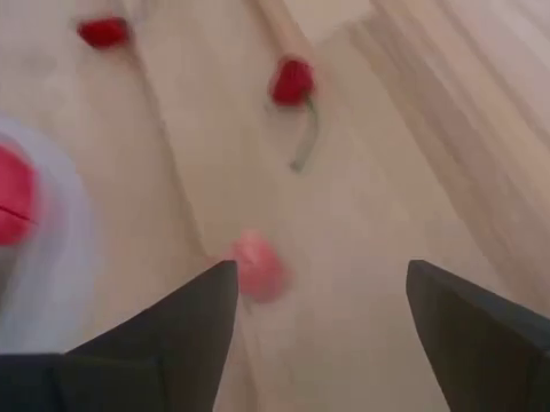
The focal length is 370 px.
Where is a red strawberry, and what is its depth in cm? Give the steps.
Position in the image: (103, 32)
Edge pixels: (81, 37), (129, 29)
Apparent size = √((129 − 81)² + (37 − 29)²) = 49 px
True size ≈ 2.9 cm
Distance = focal length × true size ÷ apparent size = 370 × 2.9 ÷ 49 = 21.9 cm
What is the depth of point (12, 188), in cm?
15.2
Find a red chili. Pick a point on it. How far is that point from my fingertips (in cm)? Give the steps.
Where the fingertips would meet: at (329, 271), depth ≈ 10.9 cm
Red chili: at (291, 84), depth ≈ 17.9 cm
Ahead = object depth − fingertip depth = 17.9 − 10.9 = 7.0 cm
Right of the fingertips ≈ -1.1 cm
Down from the fingertips ≈ -7.9 cm
Total distance = √(ahead² + right² + down²) = √(7.0² + (-1.1)² + (-7.9)²) = 10.6 cm
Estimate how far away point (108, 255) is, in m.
0.18
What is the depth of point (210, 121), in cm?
19.9
